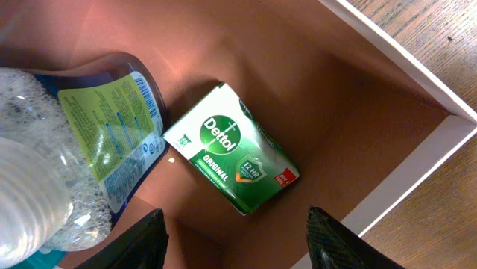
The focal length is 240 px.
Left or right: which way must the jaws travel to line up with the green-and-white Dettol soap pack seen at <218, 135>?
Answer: left
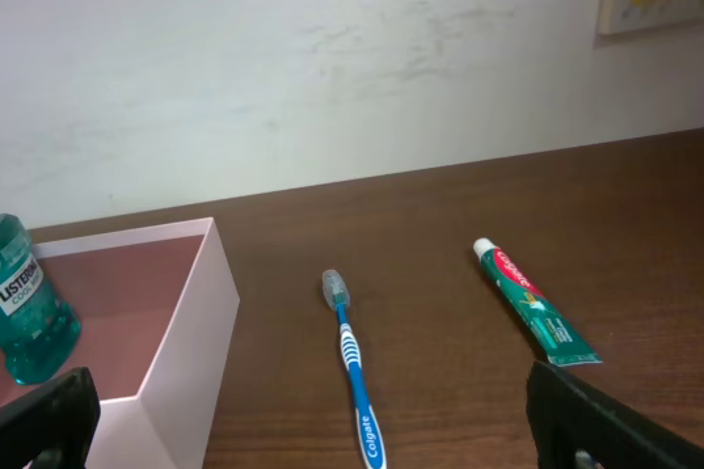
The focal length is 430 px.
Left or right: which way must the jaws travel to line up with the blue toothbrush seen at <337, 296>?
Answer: right
